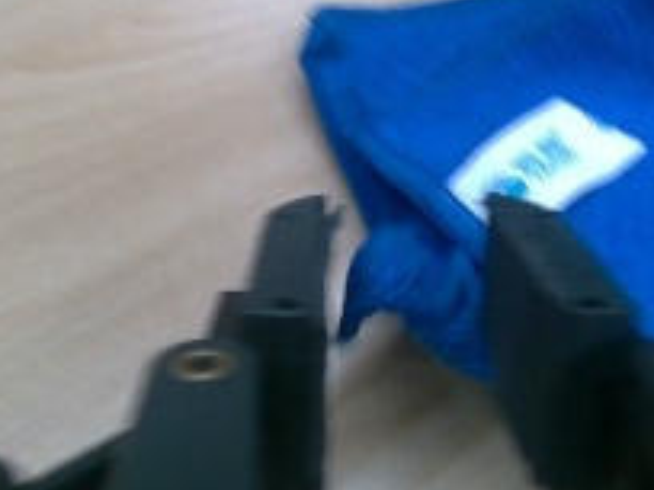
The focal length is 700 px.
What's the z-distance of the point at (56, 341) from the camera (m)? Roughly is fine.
0.14 m
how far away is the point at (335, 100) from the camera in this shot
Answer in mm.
164 mm
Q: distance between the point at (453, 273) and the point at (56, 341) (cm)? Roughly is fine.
8 cm
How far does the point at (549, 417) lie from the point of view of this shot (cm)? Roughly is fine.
8 cm
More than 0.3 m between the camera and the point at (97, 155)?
no
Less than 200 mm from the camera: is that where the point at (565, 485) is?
yes
